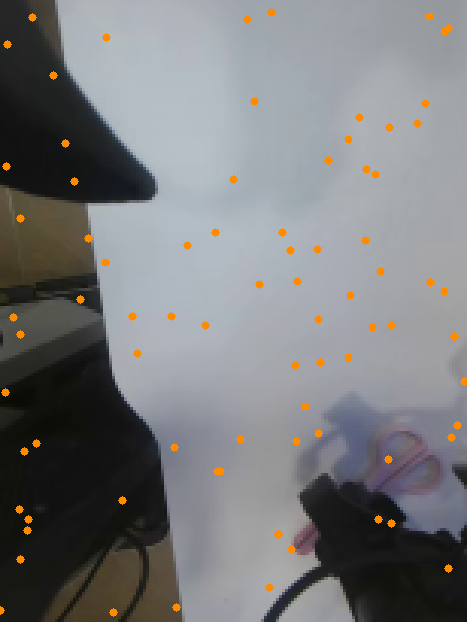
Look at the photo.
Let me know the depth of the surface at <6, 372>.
Approx. 690 mm
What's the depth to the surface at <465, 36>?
Approx. 327 mm
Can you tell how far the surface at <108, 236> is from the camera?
Approx. 350 mm
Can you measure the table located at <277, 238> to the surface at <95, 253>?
Approx. 126 mm
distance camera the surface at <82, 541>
Approx. 87 mm
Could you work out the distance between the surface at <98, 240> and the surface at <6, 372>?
Approx. 420 mm
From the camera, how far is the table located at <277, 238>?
Approx. 345 mm
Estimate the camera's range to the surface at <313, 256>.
Approx. 346 mm
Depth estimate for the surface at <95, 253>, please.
Approx. 352 mm
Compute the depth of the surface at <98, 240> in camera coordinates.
Approx. 351 mm
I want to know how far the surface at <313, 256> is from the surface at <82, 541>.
Approx. 282 mm
